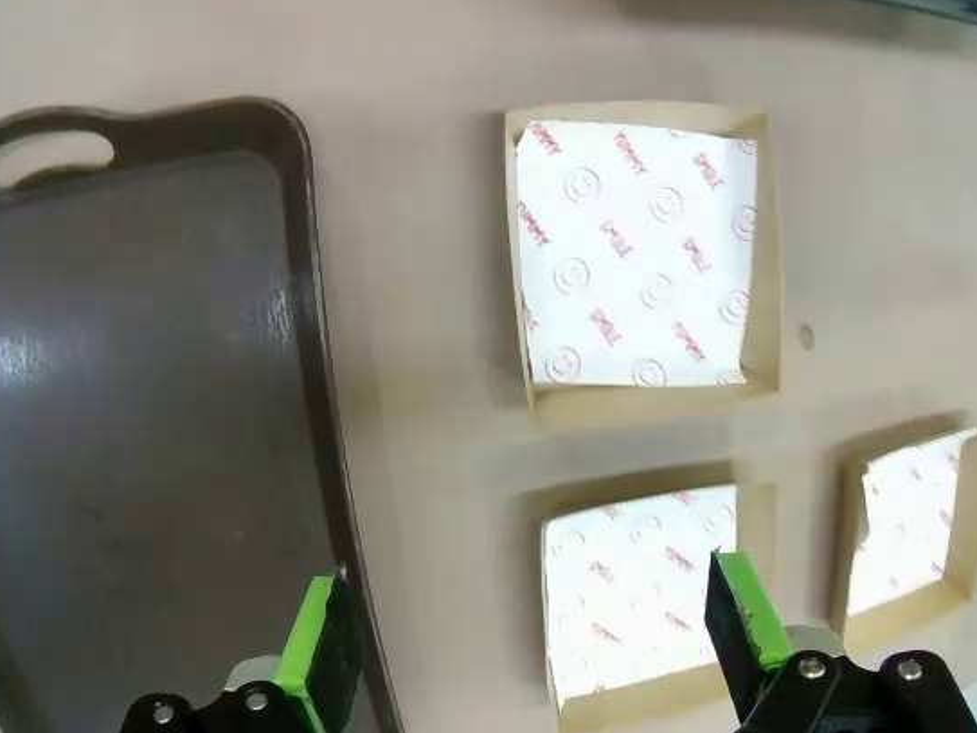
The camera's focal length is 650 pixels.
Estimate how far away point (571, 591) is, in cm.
34.7
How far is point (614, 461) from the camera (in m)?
0.34
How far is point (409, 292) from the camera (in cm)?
30.2
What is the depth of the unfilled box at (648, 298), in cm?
32.4
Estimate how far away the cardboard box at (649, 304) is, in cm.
32.4
